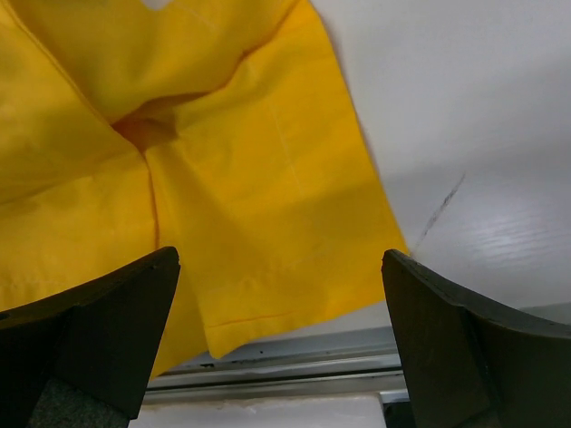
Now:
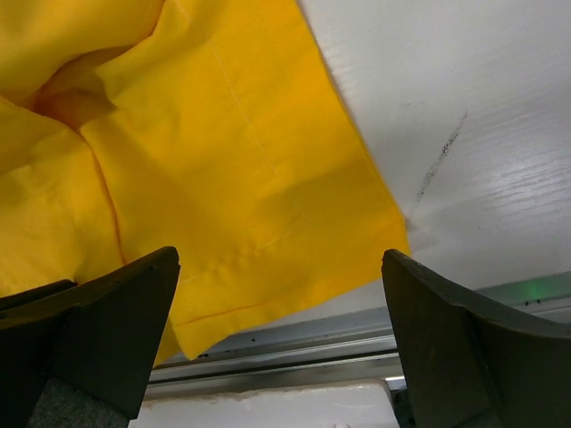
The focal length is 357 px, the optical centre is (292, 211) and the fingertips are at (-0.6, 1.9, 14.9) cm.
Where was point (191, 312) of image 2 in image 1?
[223, 316]
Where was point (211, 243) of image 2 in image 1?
[245, 259]
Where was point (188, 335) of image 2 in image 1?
[217, 337]
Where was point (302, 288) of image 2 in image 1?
[318, 304]
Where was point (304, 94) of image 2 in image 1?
[340, 146]
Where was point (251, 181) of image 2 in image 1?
[285, 210]
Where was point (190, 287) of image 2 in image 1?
[224, 295]
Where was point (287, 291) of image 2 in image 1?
[306, 305]
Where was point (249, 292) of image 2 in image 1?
[274, 303]
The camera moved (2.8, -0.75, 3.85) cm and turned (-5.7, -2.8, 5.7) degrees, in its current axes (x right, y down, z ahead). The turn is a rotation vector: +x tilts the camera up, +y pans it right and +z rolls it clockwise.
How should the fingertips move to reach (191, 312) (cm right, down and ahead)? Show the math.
In image 1: (223, 316)
Lens distortion: small
With the camera's turn undone = (223, 316) rotated by (5.7, 2.8, -5.7) degrees = (251, 283)
Disparity in x = 251 - 191 = 60 px
Pixels from centre = 251 - 292 = -41 px
Depth = (focal length * move right - pixels from centre * move ahead) / disparity = (357 * 2.8 - (-41) * 3.85) / 60 = (999.6 - (-157.85)) / 60 = 1157.45 / 60 = 19.3 cm
Right of the camera = (x - centre x) * depth / focal length = (191 - 292) * 19.3 / 357 = -5.5 cm
Down from the camera = (y - centre y) * depth / focal length = (312 - 211) * 19.3 / 357 = 5.5 cm
From the fingertips = (right, down, depth) - fingertips = (-5.5, 5.5, 19.3) - (-0.6, 1.9, 14.9) = (-4.9, 3.6, 4.4) cm
Between the fingers? no
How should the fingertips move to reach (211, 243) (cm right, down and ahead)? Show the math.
In image 1: (245, 259)
Lens distortion: small
With the camera's turn undone = (245, 259) rotated by (5.7, 2.8, -5.7) degrees = (266, 227)
Disparity in x = 266 - 211 = 55 px
Pixels from centre = 266 - 292 = -26 px
Depth = (focal length * move right - pixels from centre * move ahead) / disparity = (357 * 2.8 - (-26) * 3.85) / 55 = (999.6 - (-100.1)) / 55 = 1099.7 / 55 = 20.0 cm
Right of the camera = (x - centre x) * depth / focal length = (211 - 292) * 20.0 / 357 = -4.5 cm
Down from the camera = (y - centre y) * depth / focal length = (243 - 211) * 20.0 / 357 = 1.8 cm
From the fingertips = (right, down, depth) - fingertips = (-4.5, 1.8, 20.0) - (-0.6, 1.9, 14.9) = (-3.9, -0.1, 5.1) cm
Between the fingers? no
